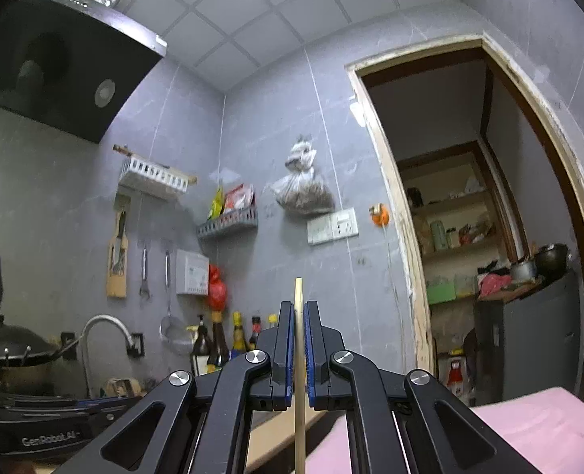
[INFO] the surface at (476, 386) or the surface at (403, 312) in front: surface at (403, 312)
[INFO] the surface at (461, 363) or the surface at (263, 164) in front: surface at (263, 164)
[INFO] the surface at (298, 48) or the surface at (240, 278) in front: surface at (240, 278)
